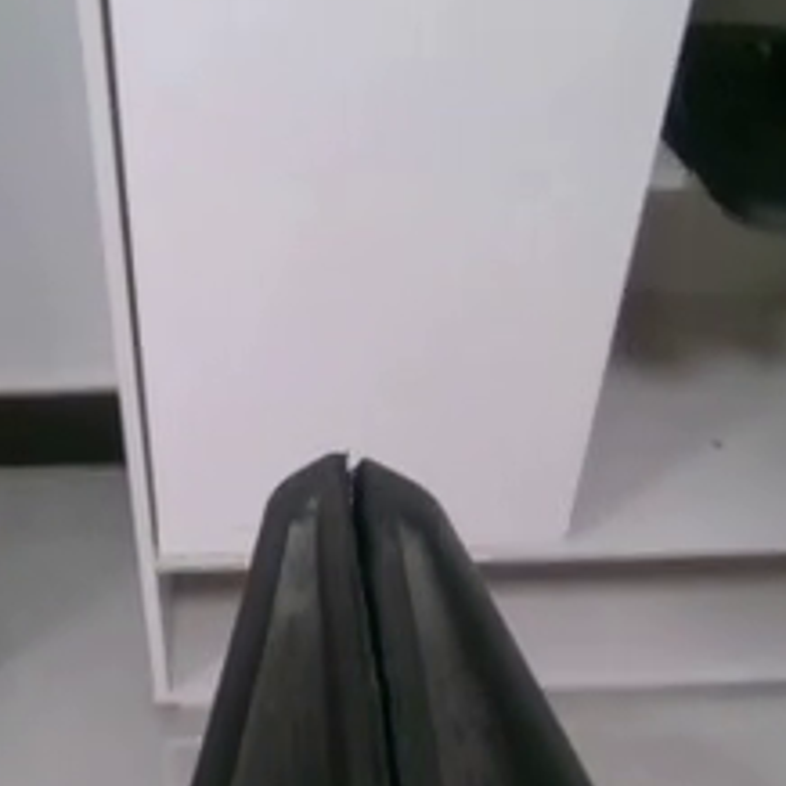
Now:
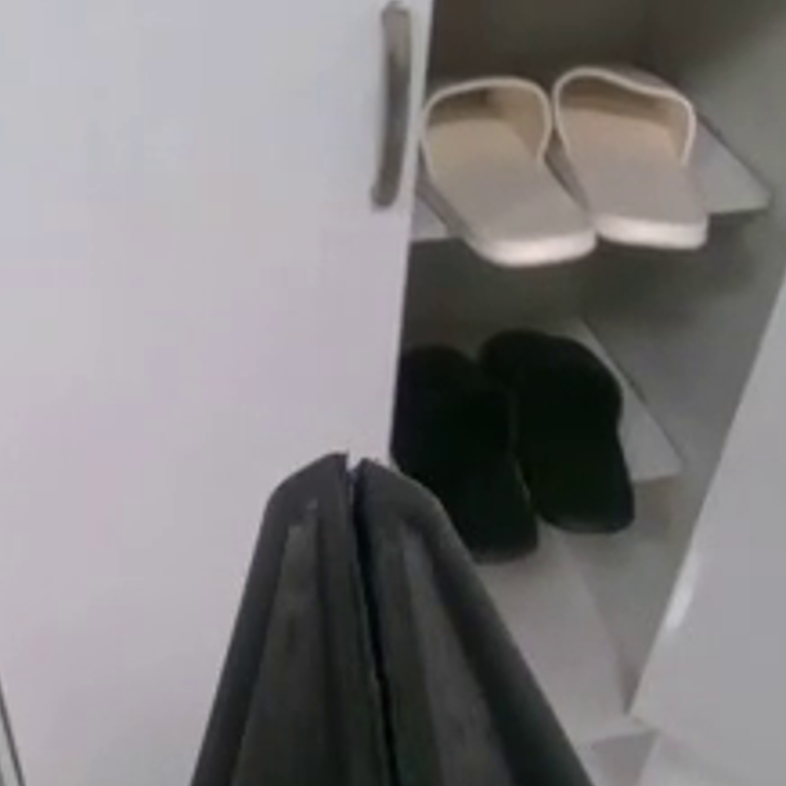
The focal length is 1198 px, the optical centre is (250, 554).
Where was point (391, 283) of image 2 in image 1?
out of view
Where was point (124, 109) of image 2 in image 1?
out of view
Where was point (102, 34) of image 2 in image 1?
out of view
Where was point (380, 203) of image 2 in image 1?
out of view
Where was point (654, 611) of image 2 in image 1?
out of view
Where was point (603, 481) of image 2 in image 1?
out of view
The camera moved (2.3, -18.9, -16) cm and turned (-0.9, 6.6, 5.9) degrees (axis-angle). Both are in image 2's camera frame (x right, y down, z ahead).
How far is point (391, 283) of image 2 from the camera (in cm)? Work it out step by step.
In image 1: out of view, so can't triangulate
Depth ≈ 58.3 cm
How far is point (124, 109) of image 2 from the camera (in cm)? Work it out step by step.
In image 1: out of view, so can't triangulate
Depth ≈ 49.6 cm
